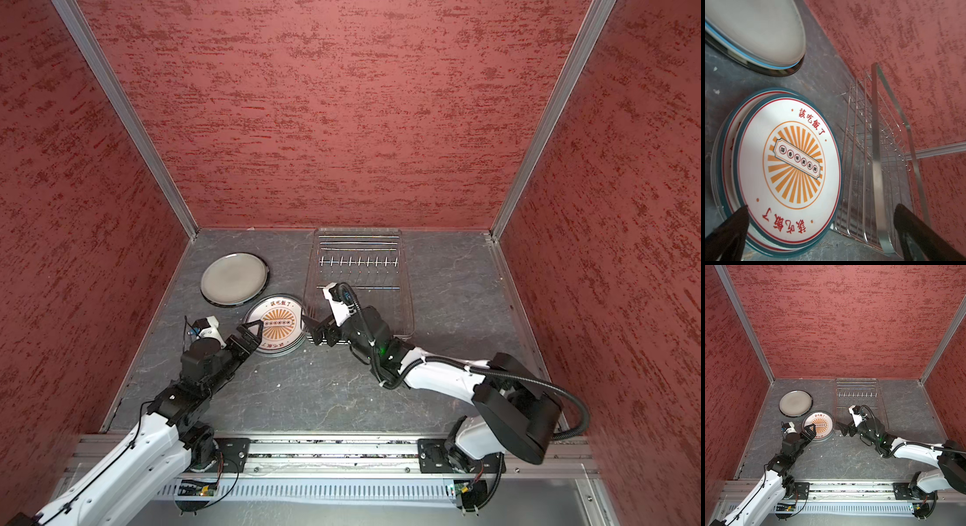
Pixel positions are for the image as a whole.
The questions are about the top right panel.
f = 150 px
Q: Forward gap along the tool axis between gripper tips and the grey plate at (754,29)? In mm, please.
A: 193 millimeters.
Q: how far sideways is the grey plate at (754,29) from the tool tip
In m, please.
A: Left by 0.095 meters.
